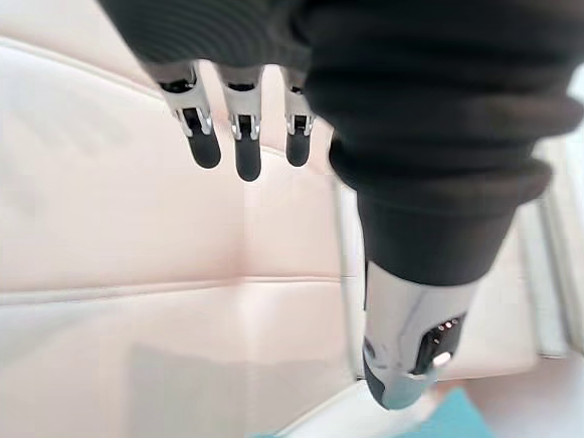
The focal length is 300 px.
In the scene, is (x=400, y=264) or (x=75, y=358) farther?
(x=75, y=358)

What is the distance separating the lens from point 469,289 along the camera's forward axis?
0.069 metres

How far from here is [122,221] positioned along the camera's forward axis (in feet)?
0.847

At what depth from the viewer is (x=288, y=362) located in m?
0.378

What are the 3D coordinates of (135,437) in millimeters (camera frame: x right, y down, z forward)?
(-120, 168, 232)

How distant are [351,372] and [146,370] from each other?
1.121 feet

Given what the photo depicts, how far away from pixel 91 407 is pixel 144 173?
0.611 feet

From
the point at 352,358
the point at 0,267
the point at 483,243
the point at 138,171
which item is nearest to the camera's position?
the point at 483,243

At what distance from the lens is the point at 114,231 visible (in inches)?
9.91

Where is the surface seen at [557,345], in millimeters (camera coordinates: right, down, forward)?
(457, 217, 505)

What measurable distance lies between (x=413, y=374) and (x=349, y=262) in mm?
459

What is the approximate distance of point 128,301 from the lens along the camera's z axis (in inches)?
9.80

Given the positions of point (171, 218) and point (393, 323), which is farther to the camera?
point (171, 218)

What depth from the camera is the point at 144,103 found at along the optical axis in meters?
0.294

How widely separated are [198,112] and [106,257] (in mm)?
171

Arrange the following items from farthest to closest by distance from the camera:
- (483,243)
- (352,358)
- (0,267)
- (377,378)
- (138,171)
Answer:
(352,358), (138,171), (0,267), (377,378), (483,243)

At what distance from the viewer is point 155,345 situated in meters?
0.258

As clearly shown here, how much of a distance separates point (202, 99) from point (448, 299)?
115mm

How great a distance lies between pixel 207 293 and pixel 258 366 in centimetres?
10.7

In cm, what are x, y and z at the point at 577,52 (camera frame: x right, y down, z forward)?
(4.2, -2.4, 4.4)

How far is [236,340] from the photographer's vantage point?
0.324 metres

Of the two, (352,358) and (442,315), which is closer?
(442,315)

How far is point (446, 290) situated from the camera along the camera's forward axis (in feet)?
0.217
